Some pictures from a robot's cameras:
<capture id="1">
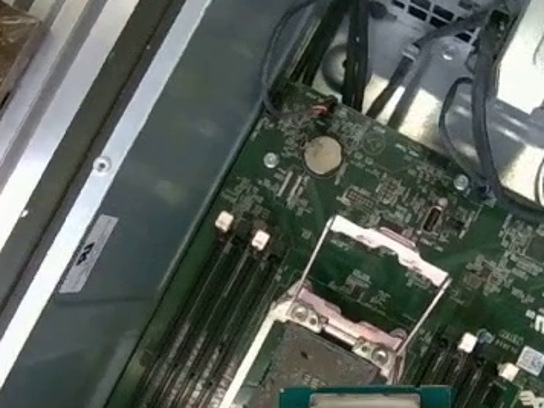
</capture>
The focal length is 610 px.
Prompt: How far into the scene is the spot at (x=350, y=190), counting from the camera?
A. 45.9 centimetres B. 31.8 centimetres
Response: B. 31.8 centimetres

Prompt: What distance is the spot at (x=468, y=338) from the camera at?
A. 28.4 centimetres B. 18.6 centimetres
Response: A. 28.4 centimetres

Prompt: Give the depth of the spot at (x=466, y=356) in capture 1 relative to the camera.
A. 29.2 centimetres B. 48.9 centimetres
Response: A. 29.2 centimetres

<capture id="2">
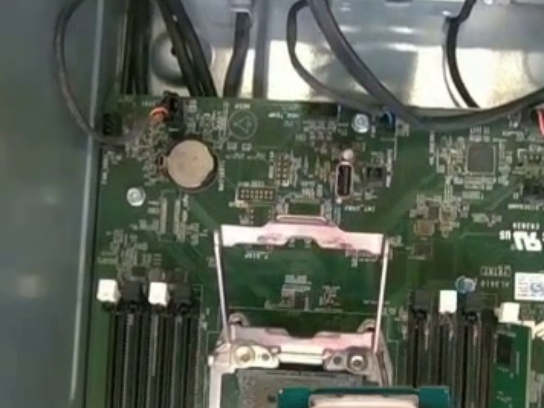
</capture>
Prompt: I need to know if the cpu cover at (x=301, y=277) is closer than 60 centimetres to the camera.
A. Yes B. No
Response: A. Yes

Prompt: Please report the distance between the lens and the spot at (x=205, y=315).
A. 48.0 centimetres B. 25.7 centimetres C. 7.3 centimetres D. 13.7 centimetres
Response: B. 25.7 centimetres

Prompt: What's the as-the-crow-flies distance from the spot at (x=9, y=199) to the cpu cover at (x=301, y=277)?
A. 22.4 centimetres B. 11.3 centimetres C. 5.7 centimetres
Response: B. 11.3 centimetres

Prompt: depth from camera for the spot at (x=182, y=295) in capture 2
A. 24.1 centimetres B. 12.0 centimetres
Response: A. 24.1 centimetres

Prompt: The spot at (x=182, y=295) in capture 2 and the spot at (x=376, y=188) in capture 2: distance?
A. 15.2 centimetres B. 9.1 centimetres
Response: B. 9.1 centimetres

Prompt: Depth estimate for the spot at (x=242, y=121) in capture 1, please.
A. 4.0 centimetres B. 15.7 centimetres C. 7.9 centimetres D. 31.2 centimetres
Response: D. 31.2 centimetres

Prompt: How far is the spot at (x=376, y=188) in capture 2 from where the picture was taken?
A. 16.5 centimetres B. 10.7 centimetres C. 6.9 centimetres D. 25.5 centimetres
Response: D. 25.5 centimetres

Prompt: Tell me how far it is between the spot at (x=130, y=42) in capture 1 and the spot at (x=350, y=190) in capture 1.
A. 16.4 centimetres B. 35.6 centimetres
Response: A. 16.4 centimetres

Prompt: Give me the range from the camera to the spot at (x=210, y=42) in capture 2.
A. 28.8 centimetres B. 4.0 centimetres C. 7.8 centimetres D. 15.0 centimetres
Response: A. 28.8 centimetres

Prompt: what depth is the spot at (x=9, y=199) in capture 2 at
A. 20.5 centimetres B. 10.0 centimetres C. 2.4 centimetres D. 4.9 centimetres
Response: A. 20.5 centimetres

